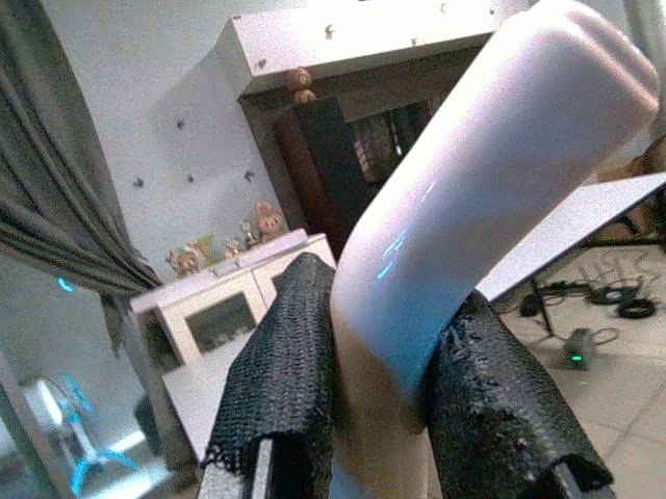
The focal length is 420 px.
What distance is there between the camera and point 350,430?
7.7 centimetres

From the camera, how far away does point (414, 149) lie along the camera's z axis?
0.236 ft

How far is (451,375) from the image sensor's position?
6.4cm

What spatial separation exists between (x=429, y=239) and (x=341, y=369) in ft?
0.088

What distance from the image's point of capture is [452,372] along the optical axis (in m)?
0.064

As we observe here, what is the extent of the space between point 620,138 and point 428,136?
0.030 m

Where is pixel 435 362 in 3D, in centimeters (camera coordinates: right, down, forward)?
(1.7, 1.9, 6.9)

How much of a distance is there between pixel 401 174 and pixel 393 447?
4.9 centimetres

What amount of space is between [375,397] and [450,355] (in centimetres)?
1.6

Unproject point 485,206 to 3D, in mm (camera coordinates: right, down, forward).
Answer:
(24, -6, 64)

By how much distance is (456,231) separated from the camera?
66 millimetres

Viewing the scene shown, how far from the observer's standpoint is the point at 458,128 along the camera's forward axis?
64 mm

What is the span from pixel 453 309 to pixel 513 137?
2.8 cm

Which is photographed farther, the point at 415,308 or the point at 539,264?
the point at 539,264

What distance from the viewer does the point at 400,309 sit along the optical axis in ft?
0.221

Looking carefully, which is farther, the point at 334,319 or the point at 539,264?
the point at 539,264

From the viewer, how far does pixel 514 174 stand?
0.205 feet

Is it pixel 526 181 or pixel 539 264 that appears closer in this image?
pixel 526 181

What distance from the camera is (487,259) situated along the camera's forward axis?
70mm

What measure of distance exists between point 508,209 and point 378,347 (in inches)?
1.19

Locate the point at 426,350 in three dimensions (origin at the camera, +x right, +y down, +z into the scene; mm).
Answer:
(16, 17, 70)
